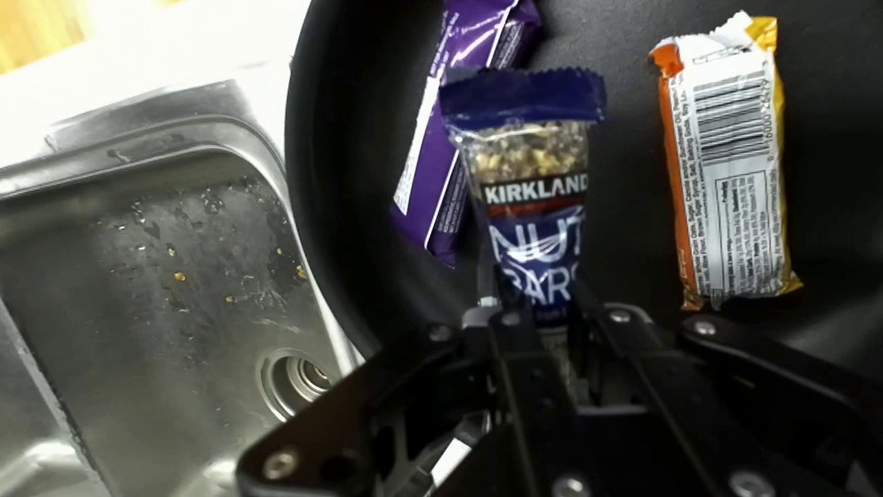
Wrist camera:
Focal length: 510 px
> How much does the yellow packet measure along its longest side (m)?
It's 0.105 meters long.
